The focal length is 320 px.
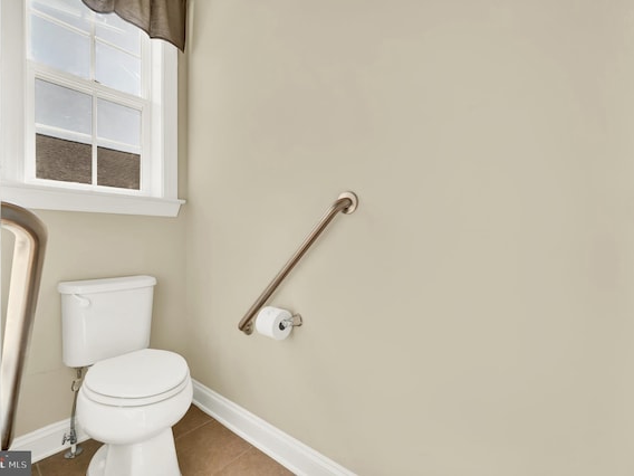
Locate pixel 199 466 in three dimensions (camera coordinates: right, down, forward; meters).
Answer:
(-0.51, 0.98, 1.35)

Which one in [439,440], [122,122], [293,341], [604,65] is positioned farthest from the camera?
[122,122]

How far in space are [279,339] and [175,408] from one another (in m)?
0.43

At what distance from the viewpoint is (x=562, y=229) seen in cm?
83

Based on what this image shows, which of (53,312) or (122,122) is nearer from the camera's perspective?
(53,312)

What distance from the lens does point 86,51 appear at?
1.57 metres

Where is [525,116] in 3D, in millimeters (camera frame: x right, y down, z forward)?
(564, -329, 871)

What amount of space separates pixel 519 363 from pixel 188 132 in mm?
1905

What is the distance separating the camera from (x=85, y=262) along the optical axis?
4.79 feet

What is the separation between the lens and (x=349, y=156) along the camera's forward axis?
1.19 metres

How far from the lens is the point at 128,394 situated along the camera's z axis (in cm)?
104

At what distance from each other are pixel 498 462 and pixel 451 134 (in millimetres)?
962

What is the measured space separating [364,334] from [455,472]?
48 centimetres

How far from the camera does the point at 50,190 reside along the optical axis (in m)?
1.31

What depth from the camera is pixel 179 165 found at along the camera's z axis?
6.02 feet

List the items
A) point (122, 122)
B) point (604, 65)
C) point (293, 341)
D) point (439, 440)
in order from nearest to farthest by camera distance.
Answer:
1. point (604, 65)
2. point (439, 440)
3. point (293, 341)
4. point (122, 122)

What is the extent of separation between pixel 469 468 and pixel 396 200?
85 cm

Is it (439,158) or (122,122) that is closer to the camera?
(439,158)

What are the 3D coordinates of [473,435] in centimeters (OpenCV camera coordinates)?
(46, 58, 95)

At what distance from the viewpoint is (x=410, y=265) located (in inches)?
41.5

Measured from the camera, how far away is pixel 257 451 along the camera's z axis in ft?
4.74

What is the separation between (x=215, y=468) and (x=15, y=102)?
174 cm

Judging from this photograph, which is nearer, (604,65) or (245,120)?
(604,65)
